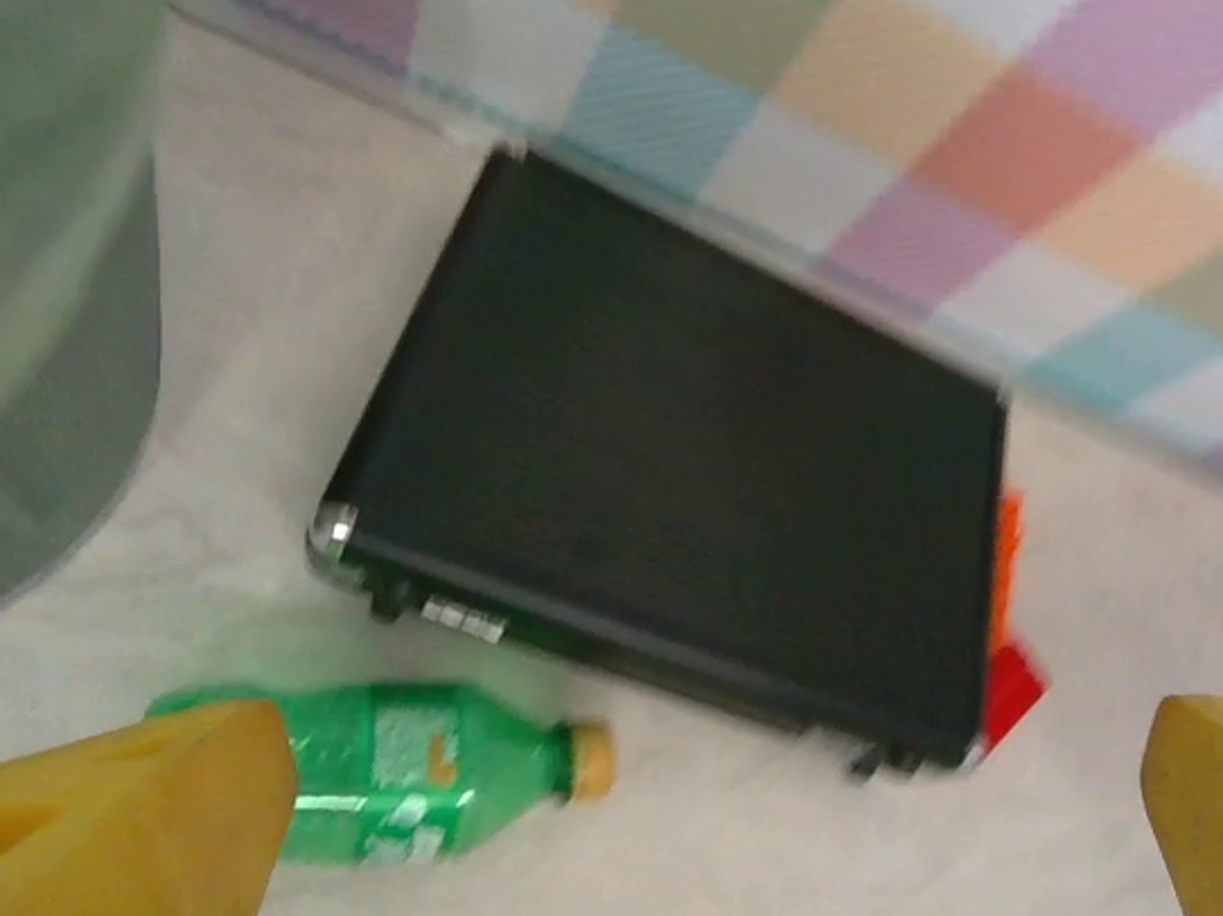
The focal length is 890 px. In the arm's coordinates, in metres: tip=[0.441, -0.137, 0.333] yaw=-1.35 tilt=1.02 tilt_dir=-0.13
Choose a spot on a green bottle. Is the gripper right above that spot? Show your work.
Green bottle: at (414, 770)
Spot straight below the gripper: (346, 828)
Error right in the image ≈ 0.018 m
Error up in the image ≈ 0.019 m
Image right, in the arm's axes = (cos(yaw), sin(yaw)) = (cos(-1.35), sin(-1.35)) = (0.219, -0.976)
Image up, in the arm's axes = (-sin(yaw), cos(yaw)) = (0.976, 0.219)
Move = error right · image right + error up · image up = 0.018 · (0.219, -0.976) + 0.019 · (0.976, 0.219) = (0.022, -0.013) m
New position = tip + move = (0.441, -0.137) + (0.022, -0.013) = (0.463, -0.150) m
Distance to move = √(0.022² + (-0.013)²) = 0.026 m
Lined up (within 0.02 m)? 0.026 ≥ 0.02, so no
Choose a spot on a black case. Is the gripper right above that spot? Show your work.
Black case: at (635, 461)
Spot straight below the gripper: (346, 828)
Error right in the image ≈ 0.088 m
Error up in the image ≈ 0.140 m
Image right, in the arm's axes = (cos(yaw), sin(yaw)) = (cos(-1.35), sin(-1.35)) = (0.219, -0.976)
Image up, in the arm's axes = (-sin(yaw), cos(yaw)) = (0.976, 0.219)
Move = error right · image right + error up · image up = 0.088 · (0.219, -0.976) + 0.140 · (0.976, 0.219) = (0.156, -0.055) m
New position = tip + move = (0.441, -0.137) + (0.156, -0.055) = (0.597, -0.192) m
Distance to move = √(0.156² + (-0.055)²) = 0.165 m
Lined up (within 0.02 m)? 0.165 ≥ 0.02, so no
